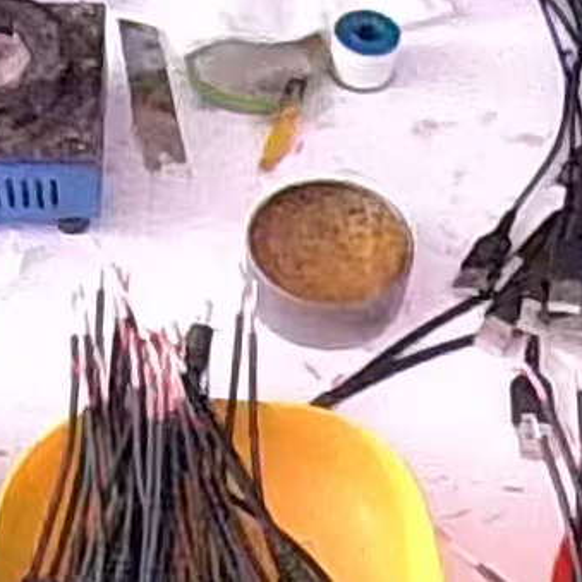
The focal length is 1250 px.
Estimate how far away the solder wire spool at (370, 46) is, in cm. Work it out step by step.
Endpoints: (366, 9), (366, 92)
Real span: about 3.8 cm
Span in the image = 92 - 9 = 83 px
Distance from the camera = focal length * real span / span in the image = 1250 * 3.8 / 83 = 57.2 cm
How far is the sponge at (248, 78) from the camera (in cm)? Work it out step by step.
Endpoints: (188, 79), (330, 72)
Real span: about 6.4 cm
Span in the image = sqrt((330 - 188)^2 + (79 - 72)^2) = 142 px
Distance from the camera = focal length * real span / span in the image = 1250 * 6.4 / 142 = 56.3 cm
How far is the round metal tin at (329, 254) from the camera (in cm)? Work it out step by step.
Endpoints: (329, 178), (329, 349)
Real span: about 6.6 cm
Span in the image = 349 - 178 = 171 px
Distance from the camera = focal length * real span / span in the image = 1250 * 6.6 / 171 = 48.2 cm
